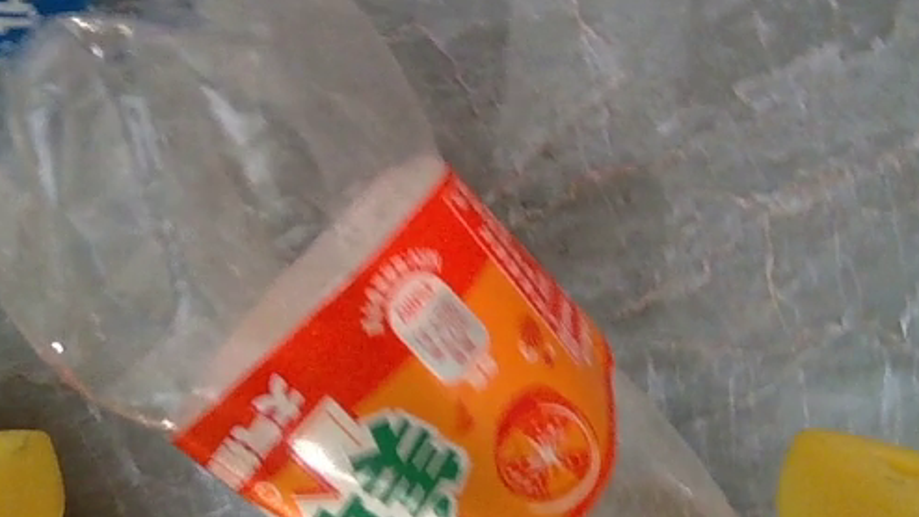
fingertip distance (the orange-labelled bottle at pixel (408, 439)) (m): 0.009
